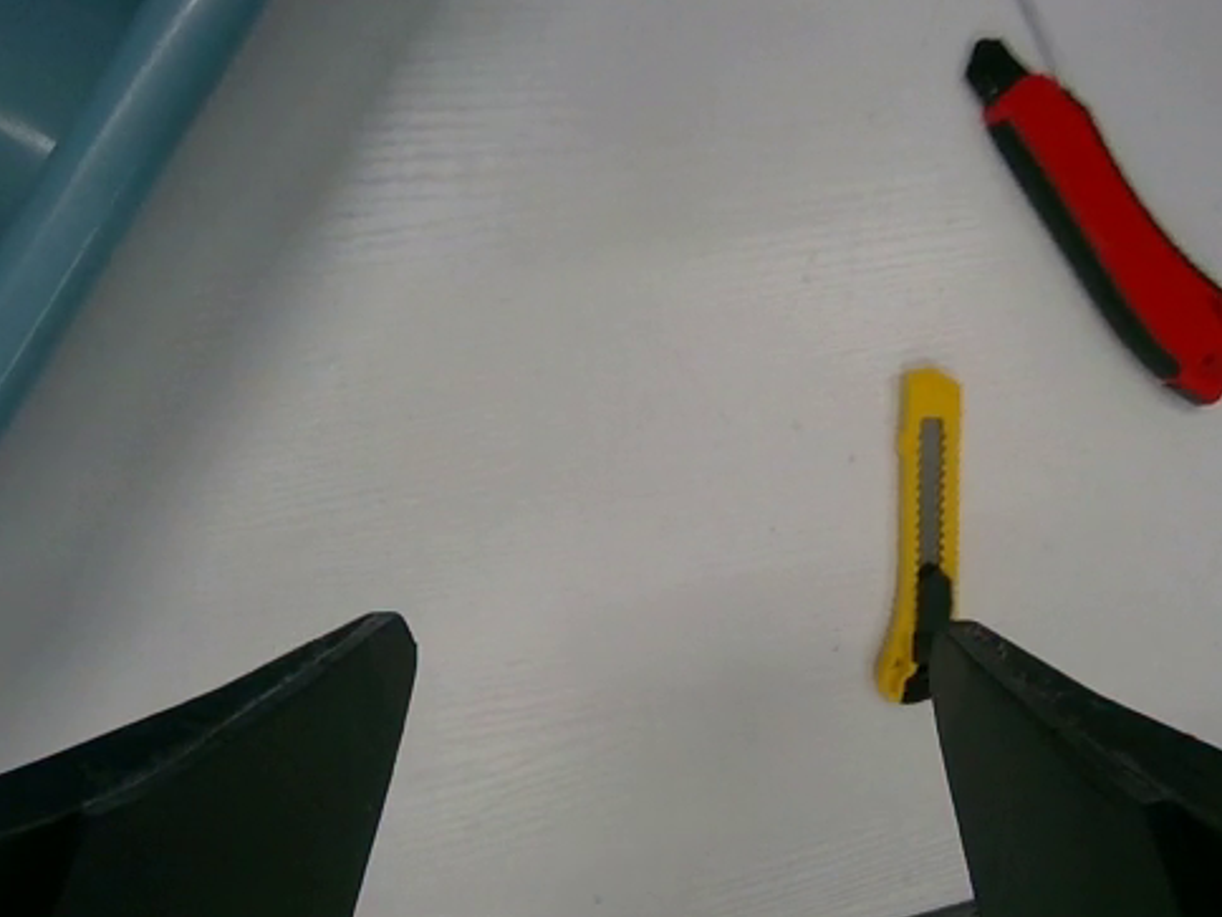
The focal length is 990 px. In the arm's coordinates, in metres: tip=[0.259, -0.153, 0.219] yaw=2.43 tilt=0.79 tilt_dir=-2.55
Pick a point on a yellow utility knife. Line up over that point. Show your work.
Yellow utility knife: at (932, 402)
Spot straight below the gripper: (544, 502)
Gap right in the picture ≈ 0.140 m
Gap up in the picture ≈ 0.035 m
Picture right, in the arm's axes = (cos(yaw), sin(yaw)) = (cos(2.43), sin(2.43)) = (-0.757, 0.653)
Picture up, in the arm's axes = (-sin(yaw), cos(yaw)) = (-0.653, -0.757)
Move = gap right × picture right + gap up × picture up = 0.140 × (-0.757, 0.653) + 0.035 × (-0.653, -0.757) = (-0.129, 0.065) m
New position = tip + move = (0.259, -0.153) + (-0.129, 0.065) = (0.130, -0.088) m
Length of the move = √((-0.129)² + 0.065²) = 0.144 m
Lined up before moving (within 0.02 m)? 0.144 ≥ 0.02, so no
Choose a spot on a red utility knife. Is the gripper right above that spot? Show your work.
Red utility knife: at (1175, 319)
Spot straight below the gripper: (544, 502)
Gap right in the picture ≈ 0.229 m
Gap up in the picture ≈ 0.067 m
Picture right, in the arm's axes = (cos(yaw), sin(yaw)) = (cos(2.43), sin(2.43)) = (-0.757, 0.653)
Picture up, in the arm's axes = (-sin(yaw), cos(yaw)) = (-0.653, -0.757)
Move = gap right × picture right + gap up × picture up = 0.229 × (-0.757, 0.653) + 0.067 × (-0.653, -0.757) = (-0.217, 0.099) m
New position = tip + move = (0.259, -0.153) + (-0.217, 0.099) = (0.042, -0.054) m
Length of the move = √((-0.217)² + 0.099²) = 0.239 m
Lined up (within 0.02 m)? 0.239 ≥ 0.02, so no
